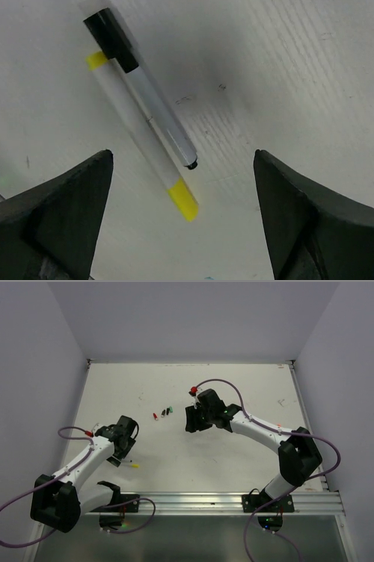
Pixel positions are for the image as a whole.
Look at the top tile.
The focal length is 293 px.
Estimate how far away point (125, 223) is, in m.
0.21
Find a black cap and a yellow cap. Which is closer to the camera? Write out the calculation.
Black cap: at (112, 40), depth ~ 14.6 cm
Yellow cap: at (183, 200), depth ~ 19.1 cm
Depths: 14.6 < 19.1
Closer to the camera: black cap
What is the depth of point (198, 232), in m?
0.21
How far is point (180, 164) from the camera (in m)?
0.19
